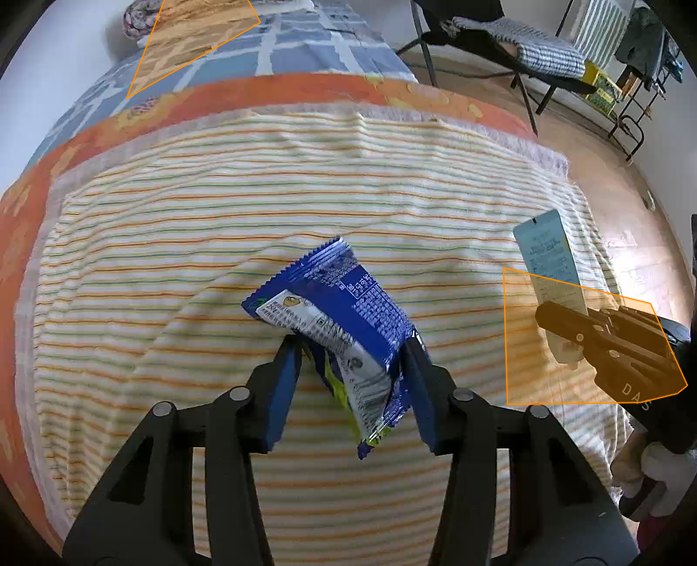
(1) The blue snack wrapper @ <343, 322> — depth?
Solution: 10.7 centimetres
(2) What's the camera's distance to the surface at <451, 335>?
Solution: 14.1 centimetres
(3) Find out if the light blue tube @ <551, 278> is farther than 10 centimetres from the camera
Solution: yes
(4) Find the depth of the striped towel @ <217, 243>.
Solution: 14.5 centimetres
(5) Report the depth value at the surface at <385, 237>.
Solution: 16.1 centimetres
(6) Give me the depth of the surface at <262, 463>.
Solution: 10.1 centimetres
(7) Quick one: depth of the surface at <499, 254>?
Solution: 16.9 centimetres
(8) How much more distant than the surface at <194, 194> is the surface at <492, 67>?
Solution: 94.3 centimetres
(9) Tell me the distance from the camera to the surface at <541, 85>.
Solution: 109.3 centimetres
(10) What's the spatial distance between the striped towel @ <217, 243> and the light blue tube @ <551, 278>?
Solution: 20.6 centimetres
